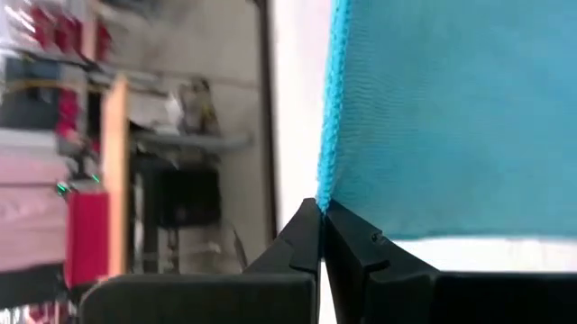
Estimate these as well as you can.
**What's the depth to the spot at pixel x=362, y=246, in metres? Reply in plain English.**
Estimated at 0.07 meters.

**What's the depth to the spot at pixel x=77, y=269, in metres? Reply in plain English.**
Estimated at 1.43 meters.

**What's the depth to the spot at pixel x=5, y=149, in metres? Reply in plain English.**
Estimated at 2.32 meters.

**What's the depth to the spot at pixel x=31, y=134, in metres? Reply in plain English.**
Estimated at 2.41 meters.

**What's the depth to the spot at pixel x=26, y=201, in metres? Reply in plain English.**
Estimated at 2.27 meters.

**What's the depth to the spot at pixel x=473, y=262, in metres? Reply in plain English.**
Estimated at 0.29 meters.

